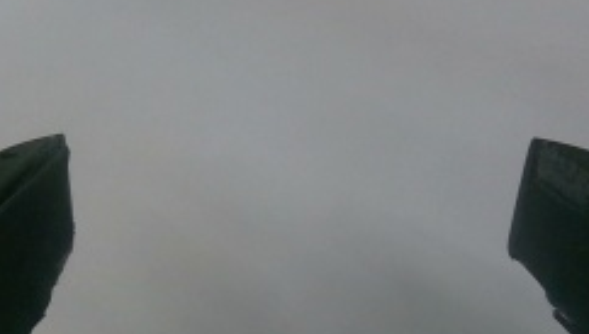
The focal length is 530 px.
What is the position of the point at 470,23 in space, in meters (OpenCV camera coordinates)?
(0.093, -0.077, 0.288)

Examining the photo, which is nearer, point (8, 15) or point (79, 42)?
point (79, 42)

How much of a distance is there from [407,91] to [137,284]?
151 millimetres

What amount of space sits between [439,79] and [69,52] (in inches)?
7.97

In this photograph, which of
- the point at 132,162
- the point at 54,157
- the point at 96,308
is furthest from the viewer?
the point at 132,162

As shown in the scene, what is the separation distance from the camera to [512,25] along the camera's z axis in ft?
0.937

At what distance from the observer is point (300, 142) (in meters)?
0.242

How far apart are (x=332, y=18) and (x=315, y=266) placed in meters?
0.154

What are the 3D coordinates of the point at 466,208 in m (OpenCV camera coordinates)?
(0.067, 0.016, 0.217)

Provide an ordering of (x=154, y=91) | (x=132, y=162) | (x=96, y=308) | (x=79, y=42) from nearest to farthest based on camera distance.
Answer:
1. (x=96, y=308)
2. (x=132, y=162)
3. (x=154, y=91)
4. (x=79, y=42)

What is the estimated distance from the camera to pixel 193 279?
0.202m

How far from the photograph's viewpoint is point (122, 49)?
290 millimetres

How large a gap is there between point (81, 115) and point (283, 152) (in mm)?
106

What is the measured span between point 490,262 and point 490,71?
104 millimetres

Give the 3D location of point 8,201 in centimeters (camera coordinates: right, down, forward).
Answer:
(-3.9, 0.5, 6.8)

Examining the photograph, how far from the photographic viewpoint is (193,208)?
0.727 feet

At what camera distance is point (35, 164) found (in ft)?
0.251

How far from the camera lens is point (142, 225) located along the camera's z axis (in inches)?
8.56

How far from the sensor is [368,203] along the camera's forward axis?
22.0 cm

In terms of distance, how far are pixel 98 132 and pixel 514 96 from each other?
0.198 metres

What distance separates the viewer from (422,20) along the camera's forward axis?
0.960 feet

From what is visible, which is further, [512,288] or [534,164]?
[512,288]
